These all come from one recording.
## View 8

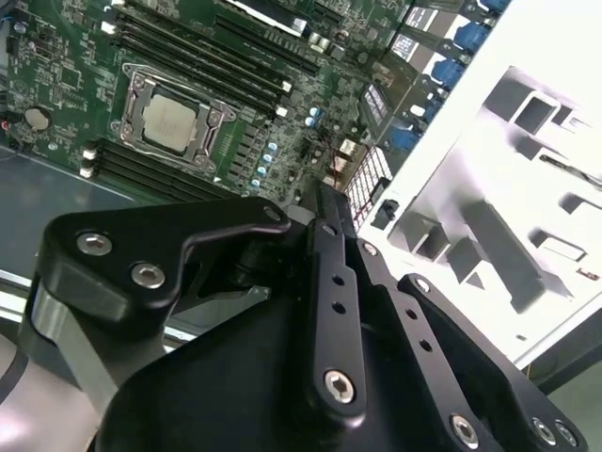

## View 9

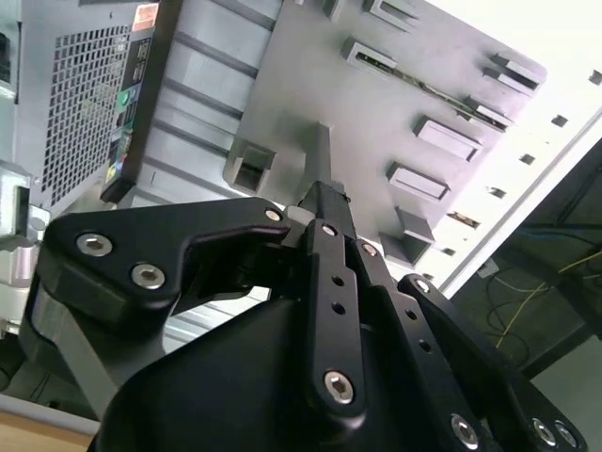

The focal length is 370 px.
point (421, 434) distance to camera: 67 millimetres
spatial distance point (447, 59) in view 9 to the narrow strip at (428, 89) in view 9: 26 millimetres
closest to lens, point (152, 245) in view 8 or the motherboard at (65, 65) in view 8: point (152, 245) in view 8
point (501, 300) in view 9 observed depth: 1512 millimetres
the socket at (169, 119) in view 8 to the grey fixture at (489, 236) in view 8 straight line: 317 millimetres
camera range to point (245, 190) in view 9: 323 millimetres
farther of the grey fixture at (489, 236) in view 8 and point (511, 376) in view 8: the grey fixture at (489, 236) in view 8
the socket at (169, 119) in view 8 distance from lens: 331 millimetres
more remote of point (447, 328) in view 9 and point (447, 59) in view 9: point (447, 59) in view 9
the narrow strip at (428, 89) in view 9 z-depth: 306 millimetres
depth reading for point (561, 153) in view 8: 352 millimetres
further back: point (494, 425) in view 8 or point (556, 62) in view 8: point (556, 62) in view 8
